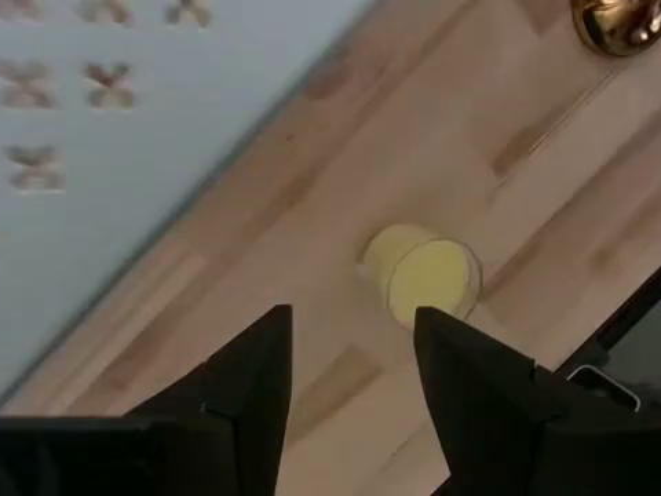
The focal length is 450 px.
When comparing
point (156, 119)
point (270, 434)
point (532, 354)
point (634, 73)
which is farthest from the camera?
point (532, 354)

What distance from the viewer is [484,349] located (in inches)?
3.14

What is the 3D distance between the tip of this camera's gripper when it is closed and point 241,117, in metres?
0.143

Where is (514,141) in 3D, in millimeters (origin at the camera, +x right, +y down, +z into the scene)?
(106, -61, 261)

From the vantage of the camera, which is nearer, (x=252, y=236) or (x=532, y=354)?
(x=252, y=236)

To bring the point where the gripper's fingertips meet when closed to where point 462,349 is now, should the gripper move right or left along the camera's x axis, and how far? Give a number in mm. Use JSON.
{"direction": "right", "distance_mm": 18}

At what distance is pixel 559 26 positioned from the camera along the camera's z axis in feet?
0.822

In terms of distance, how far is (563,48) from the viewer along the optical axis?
0.255 m

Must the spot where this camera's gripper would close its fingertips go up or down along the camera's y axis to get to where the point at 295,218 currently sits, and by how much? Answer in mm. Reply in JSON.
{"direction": "up", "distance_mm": 36}

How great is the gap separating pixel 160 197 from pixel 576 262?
261 millimetres

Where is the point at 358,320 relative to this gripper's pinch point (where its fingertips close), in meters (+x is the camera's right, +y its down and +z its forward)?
(0.011, 0.023, 0.154)

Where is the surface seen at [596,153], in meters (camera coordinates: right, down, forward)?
(0.164, -0.058, 0.280)

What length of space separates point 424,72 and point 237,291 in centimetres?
15.2

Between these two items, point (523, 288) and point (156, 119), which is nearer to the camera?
point (156, 119)

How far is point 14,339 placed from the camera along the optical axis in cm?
21.1

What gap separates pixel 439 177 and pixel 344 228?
6.1 cm

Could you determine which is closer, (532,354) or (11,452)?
(11,452)

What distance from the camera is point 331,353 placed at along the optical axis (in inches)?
10.41

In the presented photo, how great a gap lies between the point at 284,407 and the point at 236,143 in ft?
0.509

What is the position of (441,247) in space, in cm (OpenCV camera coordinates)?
(5.3, 0.0, 21.7)

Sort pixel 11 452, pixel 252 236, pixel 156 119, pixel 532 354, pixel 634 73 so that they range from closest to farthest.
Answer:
pixel 11 452
pixel 156 119
pixel 252 236
pixel 634 73
pixel 532 354

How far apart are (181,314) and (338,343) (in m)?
0.092

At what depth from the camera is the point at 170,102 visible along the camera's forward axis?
20.5 centimetres

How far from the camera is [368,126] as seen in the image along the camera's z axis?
234 millimetres

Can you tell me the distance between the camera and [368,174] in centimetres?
24.1

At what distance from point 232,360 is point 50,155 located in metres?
0.175

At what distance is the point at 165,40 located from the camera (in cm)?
19.8
